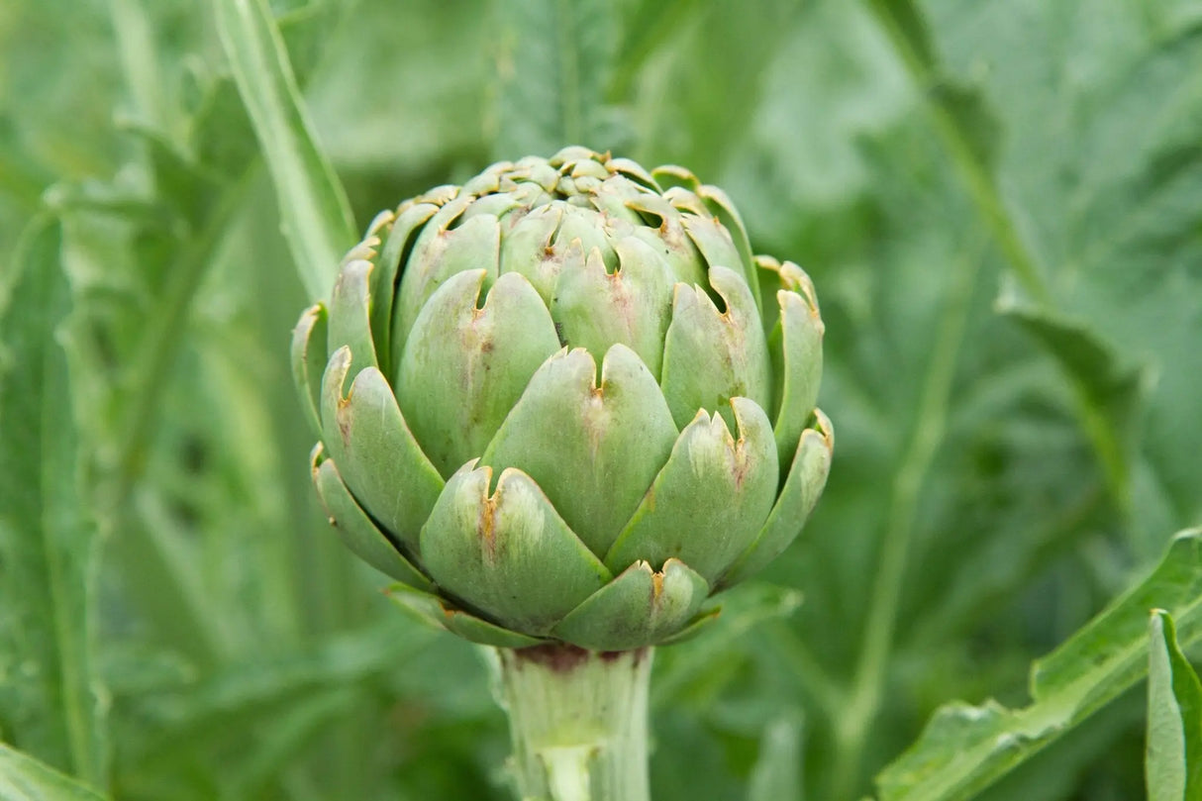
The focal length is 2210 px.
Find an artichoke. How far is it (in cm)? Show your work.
Position in the image: (566, 401)
Opposite edges: (299, 386), (826, 419)
Size in pixels = √((826 - 299)² + (419 - 386)²) = 528 px
True size ≈ 9.5 cm
Distance = focal length · true size / size in pixels = 2210 · 9.5 / 528 = 39.8 cm
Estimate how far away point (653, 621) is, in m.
0.401
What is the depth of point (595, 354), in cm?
39.3
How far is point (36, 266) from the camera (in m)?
0.487
